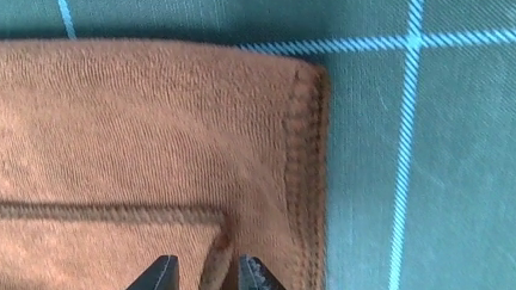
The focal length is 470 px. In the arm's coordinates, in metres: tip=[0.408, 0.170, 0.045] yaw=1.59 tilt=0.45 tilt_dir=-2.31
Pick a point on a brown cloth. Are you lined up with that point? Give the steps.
Brown cloth: pixel (13, 178)
Going straight down, the gripper lands at: (228, 226)
Offset right in the image ≈ -0.092 m
Offset up in the image ≈ 0.003 m
Image right, in the arm's axes = (cos(yaw), sin(yaw)) = (cos(1.59), sin(1.59)) = (-0.019, 1.000)
Image up, in the arm's axes = (-sin(yaw), cos(yaw)) = (-1.000, -0.019)
Move = offset right × image right + offset up × image up = -0.092 × (-0.019, 1.000) + 0.003 × (-1.000, -0.019) = (-0.001, -0.092) m
Target = tip + move = (0.408, 0.170) + (-0.001, -0.092) = (0.407, 0.078) m
Distance to move = √((-0.001)² + (-0.092)²) = 0.092 m
Lined up (within 0.02 m)? 0.092 ≥ 0.02, so no
